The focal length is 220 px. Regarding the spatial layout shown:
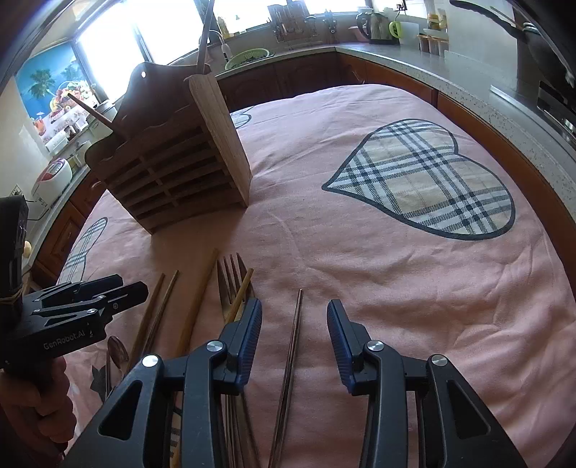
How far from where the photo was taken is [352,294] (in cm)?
13.9

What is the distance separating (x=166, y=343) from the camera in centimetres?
15.1

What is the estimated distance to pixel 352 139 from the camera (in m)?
0.237

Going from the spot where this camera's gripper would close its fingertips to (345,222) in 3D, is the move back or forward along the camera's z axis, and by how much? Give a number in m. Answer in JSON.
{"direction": "forward", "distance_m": 0.046}

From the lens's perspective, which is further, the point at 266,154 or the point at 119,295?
the point at 266,154

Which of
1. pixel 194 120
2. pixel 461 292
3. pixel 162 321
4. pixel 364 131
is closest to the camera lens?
pixel 461 292

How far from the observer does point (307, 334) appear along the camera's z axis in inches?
5.20

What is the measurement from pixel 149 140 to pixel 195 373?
0.177 metres

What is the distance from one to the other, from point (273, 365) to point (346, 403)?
0.169 ft

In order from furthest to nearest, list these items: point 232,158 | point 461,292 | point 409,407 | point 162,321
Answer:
point 232,158 > point 162,321 > point 461,292 > point 409,407

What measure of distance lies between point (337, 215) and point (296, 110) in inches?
10.47

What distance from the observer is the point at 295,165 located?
232 mm

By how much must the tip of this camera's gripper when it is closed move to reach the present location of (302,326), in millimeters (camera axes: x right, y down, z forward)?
(5, 15, 7)

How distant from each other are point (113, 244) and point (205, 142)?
9.42 inches

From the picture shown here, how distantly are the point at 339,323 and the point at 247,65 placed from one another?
131.0 cm

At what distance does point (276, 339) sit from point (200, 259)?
0.107 metres

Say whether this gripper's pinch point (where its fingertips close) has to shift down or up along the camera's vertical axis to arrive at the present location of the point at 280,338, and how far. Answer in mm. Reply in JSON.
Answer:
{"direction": "down", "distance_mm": 23}

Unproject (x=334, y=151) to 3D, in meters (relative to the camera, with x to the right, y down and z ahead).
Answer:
(0.048, -0.107, 0.231)

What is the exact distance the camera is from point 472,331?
0.096 meters

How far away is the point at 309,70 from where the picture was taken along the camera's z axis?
3.073 ft

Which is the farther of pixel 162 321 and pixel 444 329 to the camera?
pixel 162 321

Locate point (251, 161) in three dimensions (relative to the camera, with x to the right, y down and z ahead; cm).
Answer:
(-5.0, -10.4, 25.5)

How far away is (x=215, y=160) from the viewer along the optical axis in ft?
0.557

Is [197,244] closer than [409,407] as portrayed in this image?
No

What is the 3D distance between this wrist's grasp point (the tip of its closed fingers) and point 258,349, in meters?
0.039

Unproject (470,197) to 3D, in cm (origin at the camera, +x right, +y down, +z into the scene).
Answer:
(15.6, -4.3, 14.4)

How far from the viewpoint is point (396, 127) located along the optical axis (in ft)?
0.763
